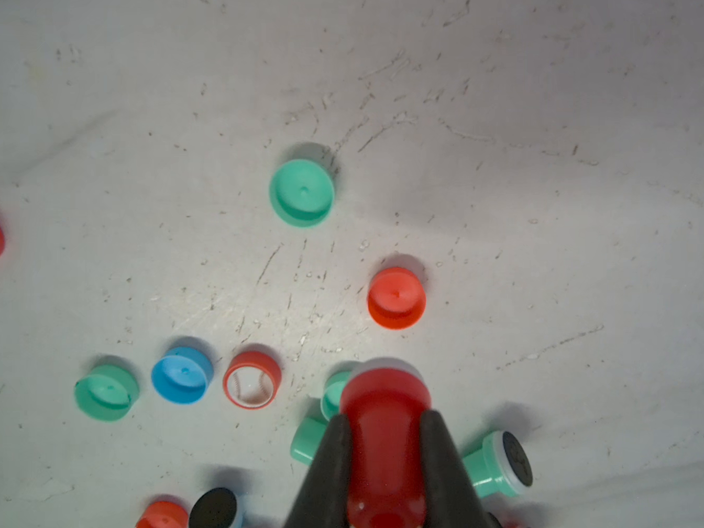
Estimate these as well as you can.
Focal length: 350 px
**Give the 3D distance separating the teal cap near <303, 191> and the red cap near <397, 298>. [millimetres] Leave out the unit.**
62

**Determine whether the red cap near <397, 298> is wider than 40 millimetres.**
no

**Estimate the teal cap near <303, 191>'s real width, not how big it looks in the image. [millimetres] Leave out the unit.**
28

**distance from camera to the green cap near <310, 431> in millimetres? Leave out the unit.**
174

